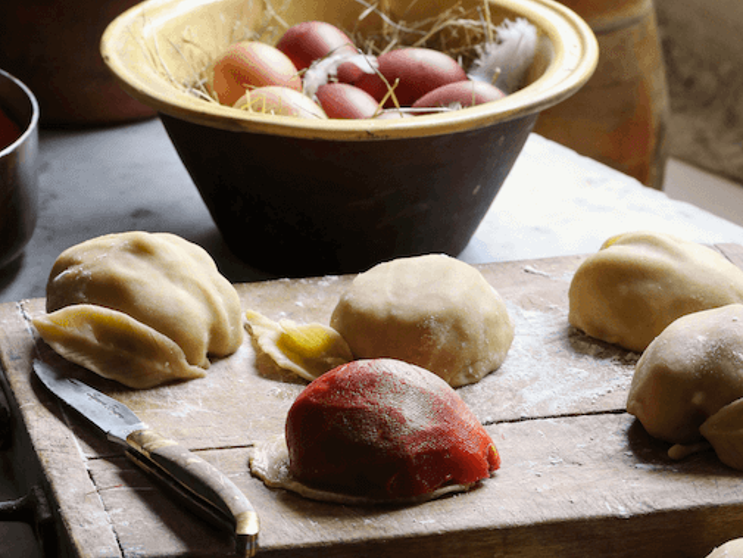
> How far would I have to move to get from the kitchen knife at pixel 156,455 to the round pastry dough at pixel 286,480 in a straight line?
5.8cm
> Which has the larger depth value, the kitchen knife at pixel 156,455 or the bowl of eggs at pixel 349,102?
The bowl of eggs
> What is the maximum extent of the round pastry dough at pixel 286,480?
10.3cm
> the kitchen knife at pixel 156,455, width
1.7cm
